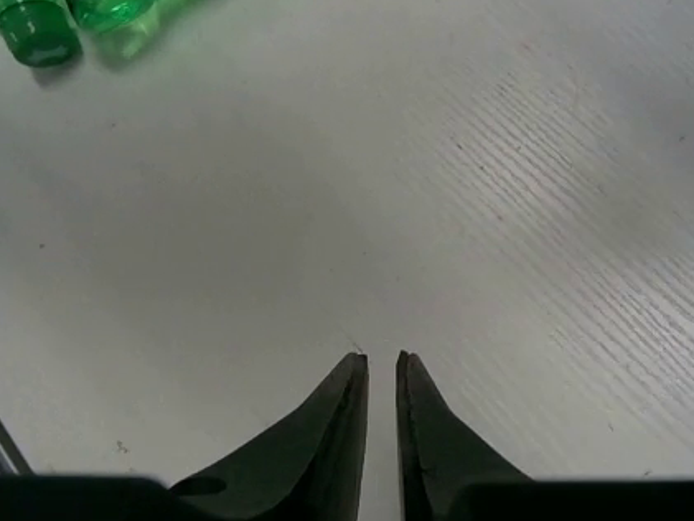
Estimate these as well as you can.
1. Can you measure the point at [449, 320] to the point at [678, 258], in cm? Format: JSON
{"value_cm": 9.4}
2. Which is nearer to the camera, would you say: the point at [68, 441] or the point at [449, 320]? Format: JSON
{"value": "point at [449, 320]"}
3. What's the z-distance of the point at [562, 422] from the camera, in cm? Format: JSON
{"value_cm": 24.2}
4. Looking at this photo, what's the depth of the point at [254, 281], in cm? Format: JSON
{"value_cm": 29.6}
5. Estimate the distance from the camera to the point at [678, 258]. I need it in cm. Format: JSON
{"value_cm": 24.1}
